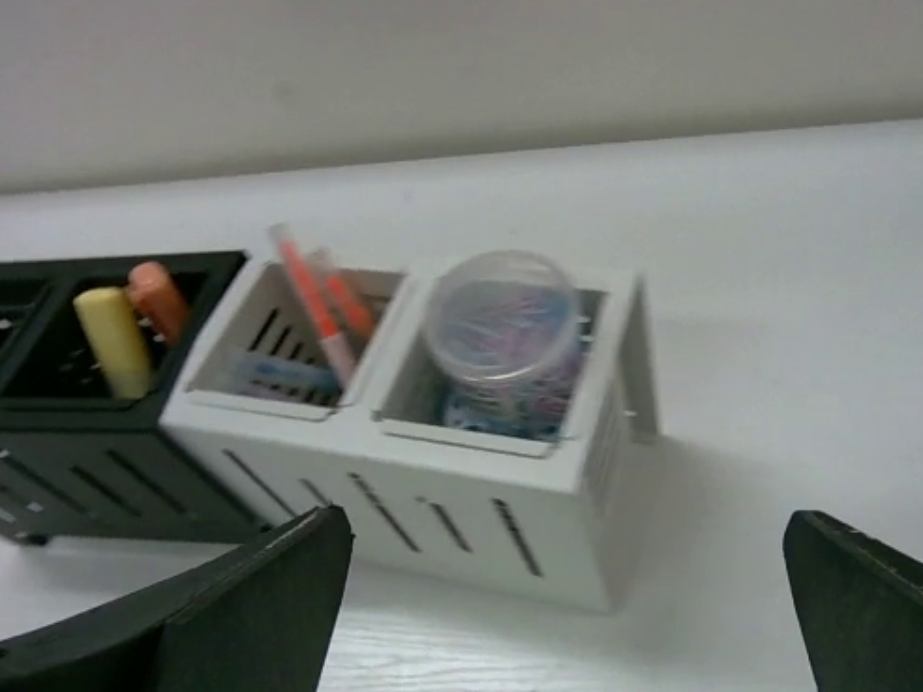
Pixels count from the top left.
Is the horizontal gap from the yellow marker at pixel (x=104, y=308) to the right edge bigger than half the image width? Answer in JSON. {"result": "yes"}
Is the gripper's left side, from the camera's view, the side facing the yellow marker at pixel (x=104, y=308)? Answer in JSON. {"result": "yes"}
